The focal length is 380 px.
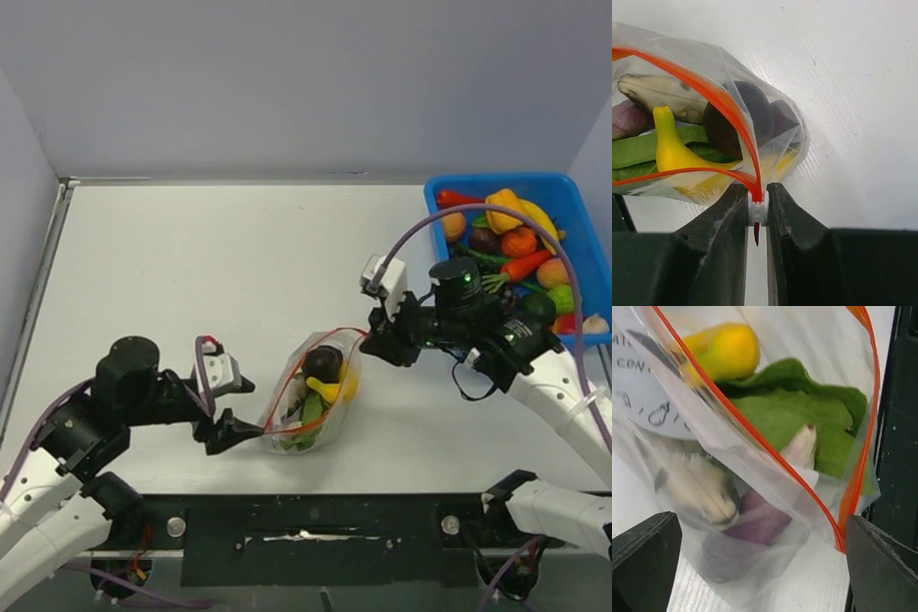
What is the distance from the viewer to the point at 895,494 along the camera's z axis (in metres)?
0.35

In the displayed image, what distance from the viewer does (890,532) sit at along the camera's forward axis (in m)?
0.34

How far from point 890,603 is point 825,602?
24.2 cm

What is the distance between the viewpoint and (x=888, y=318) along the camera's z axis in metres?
0.43

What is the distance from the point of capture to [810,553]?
1.082 feet

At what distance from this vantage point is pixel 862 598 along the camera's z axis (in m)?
0.12

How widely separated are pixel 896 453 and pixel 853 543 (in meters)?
0.26

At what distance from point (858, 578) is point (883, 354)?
341mm

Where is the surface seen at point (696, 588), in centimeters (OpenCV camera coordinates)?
(-5.7, 10.9, 31.7)

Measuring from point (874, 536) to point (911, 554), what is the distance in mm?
15

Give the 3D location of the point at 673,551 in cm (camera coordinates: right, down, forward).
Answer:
(-3.5, 3.6, 14.7)

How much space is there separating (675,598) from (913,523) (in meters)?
0.22

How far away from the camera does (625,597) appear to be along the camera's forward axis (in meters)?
0.10

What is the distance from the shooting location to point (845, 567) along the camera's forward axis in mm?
326

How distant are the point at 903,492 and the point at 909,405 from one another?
95 mm

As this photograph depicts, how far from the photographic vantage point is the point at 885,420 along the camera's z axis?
38.2cm

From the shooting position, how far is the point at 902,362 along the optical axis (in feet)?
1.34

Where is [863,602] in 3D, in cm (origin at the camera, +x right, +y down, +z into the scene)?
(3.0, 4.4, 11.5)
